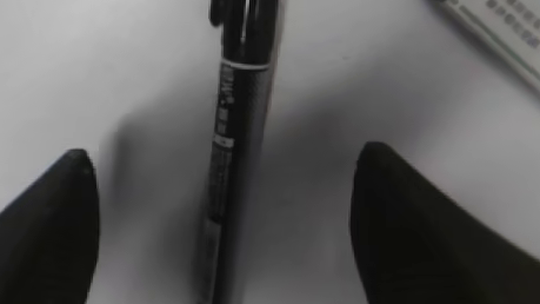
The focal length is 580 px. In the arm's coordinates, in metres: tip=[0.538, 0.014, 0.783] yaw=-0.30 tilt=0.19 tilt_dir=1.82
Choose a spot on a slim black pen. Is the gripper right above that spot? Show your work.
Slim black pen: at (241, 83)
Where the gripper would land: (227, 194)
Offset right in the picture ≈ 0.003 m
Offset up in the picture ≈ 0.025 m
Picture right, in the arm's axes = (cos(yaw), sin(yaw)) = (cos(-0.30), sin(-0.30)) = (0.955, -0.296)
Picture up, in the arm's axes = (-sin(yaw), cos(yaw)) = (0.296, 0.955)
Move = offset right × picture right + offset up × picture up = 0.003 × (0.955, -0.296) + 0.025 × (0.296, 0.955) = (0.010, 0.023) m
Target = tip + move = (0.538, 0.014) + (0.010, 0.023) = (0.548, 0.037) m
Distance to move = √(0.010² + 0.023²) = 0.025 m
Lined up (within 0.02 m)? 0.025 ≥ 0.02, so no
